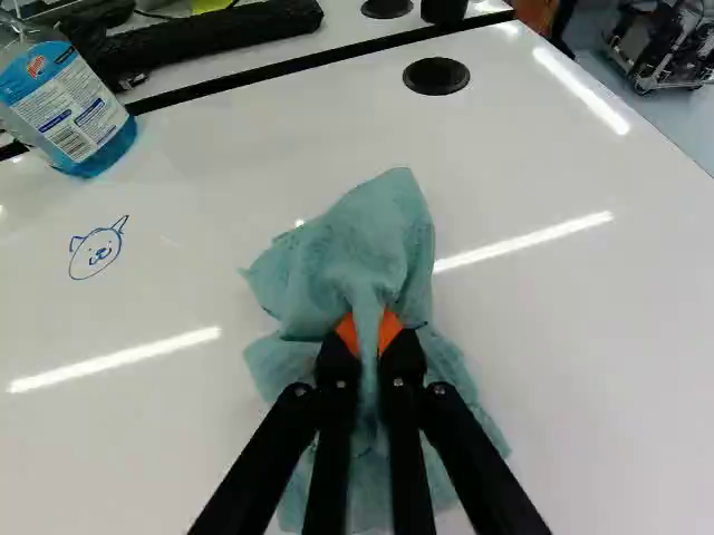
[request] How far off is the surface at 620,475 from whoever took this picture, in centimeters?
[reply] 16.0
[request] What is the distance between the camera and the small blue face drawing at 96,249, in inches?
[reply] 10.6
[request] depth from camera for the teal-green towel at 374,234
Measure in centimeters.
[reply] 16.1
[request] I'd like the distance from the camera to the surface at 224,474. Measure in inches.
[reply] 6.9
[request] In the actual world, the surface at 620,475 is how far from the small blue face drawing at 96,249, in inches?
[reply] 18.8
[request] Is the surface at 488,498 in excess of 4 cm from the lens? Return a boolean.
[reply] True
